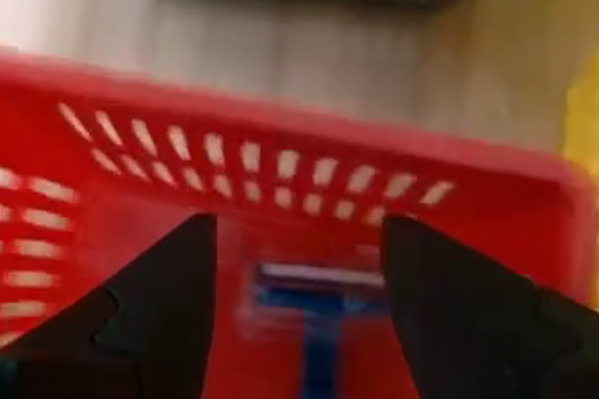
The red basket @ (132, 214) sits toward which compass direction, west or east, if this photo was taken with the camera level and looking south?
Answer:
East
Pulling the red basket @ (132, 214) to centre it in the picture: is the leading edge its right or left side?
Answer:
Right
